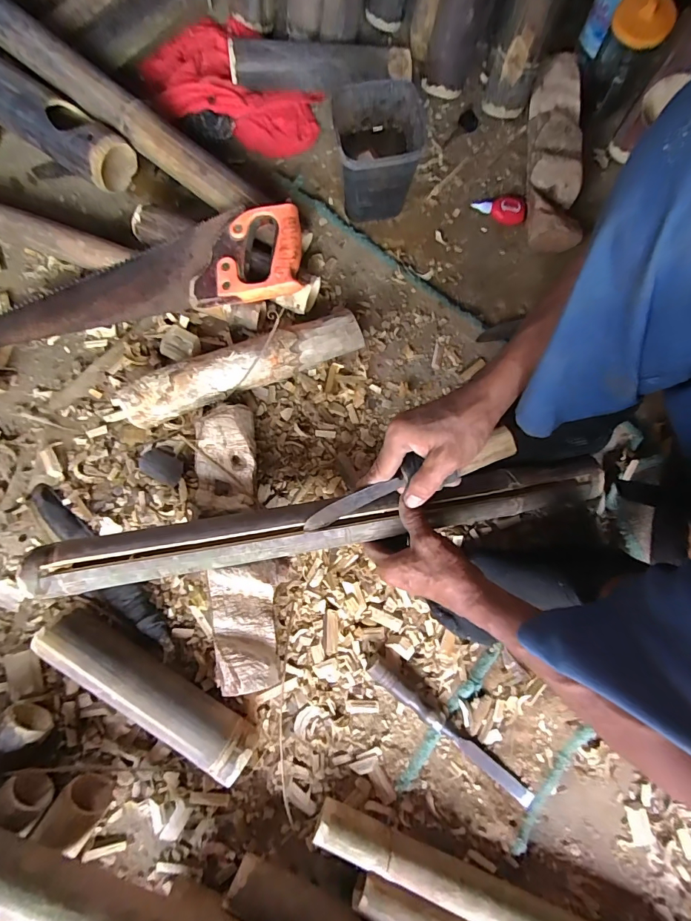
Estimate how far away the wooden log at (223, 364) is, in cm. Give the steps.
Edge pixels: (122, 411), (358, 325)
Real size ≈ 33.5 cm
Size in the image = √((358 − 122)² + (411 − 325)²) = 251 px
Focal length ≈ 420 px
Distance from the camera = focal length × real size ÷ size in the image = 420 × 33.5 ÷ 251 = 56.1 cm
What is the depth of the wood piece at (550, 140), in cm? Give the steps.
Edge pixels: (554, 55), (554, 253)
Real size ≈ 30.3 cm
Size in the image = 253 − 55 = 198 px
Distance from the camera = focal length × real size ÷ size in the image = 420 × 30.3 ÷ 198 = 64.3 cm
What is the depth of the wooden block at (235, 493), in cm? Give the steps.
Edge pixels: (225, 404), (260, 693)
Real size ≈ 35.9 cm
Size in the image = √((260 − 225)² + (693 − 404)²) = 291 px
Distance from the camera = focal length × real size ÷ size in the image = 420 × 35.9 ÷ 291 = 51.8 cm
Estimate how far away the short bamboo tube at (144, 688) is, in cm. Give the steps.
Edge pixels: (46, 624), (247, 764)
Real size ≈ 28.2 cm
Size in the image = √((247 − 46)² + (764 − 624)²) = 245 px
Distance from the camera = focal length × real size ÷ size in the image = 420 × 28.2 ÷ 245 = 48.3 cm
